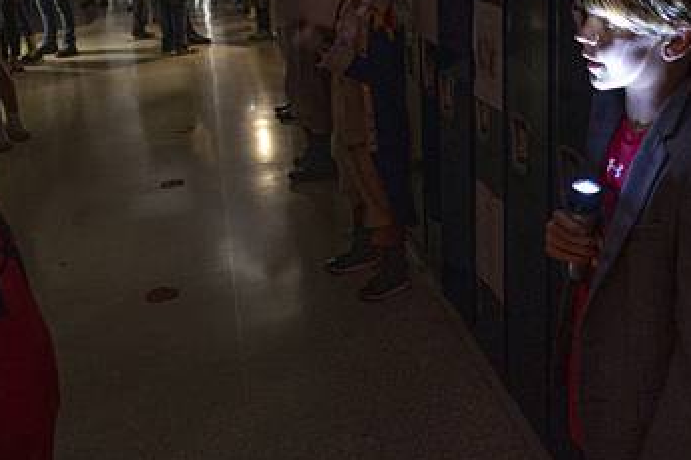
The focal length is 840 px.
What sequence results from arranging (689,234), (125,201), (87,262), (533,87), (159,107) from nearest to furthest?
(689,234), (533,87), (87,262), (125,201), (159,107)

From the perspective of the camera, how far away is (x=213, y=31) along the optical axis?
1034 cm

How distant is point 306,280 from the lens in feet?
12.1

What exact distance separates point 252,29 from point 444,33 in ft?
25.4

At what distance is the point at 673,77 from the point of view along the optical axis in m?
1.25

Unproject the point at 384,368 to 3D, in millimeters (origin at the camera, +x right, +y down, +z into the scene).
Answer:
(140, 473, 3028)

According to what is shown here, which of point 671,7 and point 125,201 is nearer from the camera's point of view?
point 671,7

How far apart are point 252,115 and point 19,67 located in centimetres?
310

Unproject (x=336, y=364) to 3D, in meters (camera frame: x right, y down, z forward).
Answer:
(-0.03, 0.46, 3.06)

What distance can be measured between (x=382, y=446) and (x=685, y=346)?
1.55 m

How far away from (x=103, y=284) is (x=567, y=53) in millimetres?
2461

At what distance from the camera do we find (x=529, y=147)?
7.67ft

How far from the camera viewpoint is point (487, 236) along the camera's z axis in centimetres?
288

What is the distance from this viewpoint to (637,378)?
1.30 meters

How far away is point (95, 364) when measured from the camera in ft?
10.3

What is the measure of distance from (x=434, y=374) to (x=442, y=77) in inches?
43.1

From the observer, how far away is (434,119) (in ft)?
11.1

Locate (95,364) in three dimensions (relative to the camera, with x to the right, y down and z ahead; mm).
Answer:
(-900, 470, 3135)

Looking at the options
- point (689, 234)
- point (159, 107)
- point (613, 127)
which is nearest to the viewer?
point (689, 234)

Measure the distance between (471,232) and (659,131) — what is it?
1.87 metres

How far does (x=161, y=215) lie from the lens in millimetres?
4446

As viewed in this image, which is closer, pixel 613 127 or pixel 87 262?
pixel 613 127

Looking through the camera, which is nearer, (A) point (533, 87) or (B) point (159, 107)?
(A) point (533, 87)
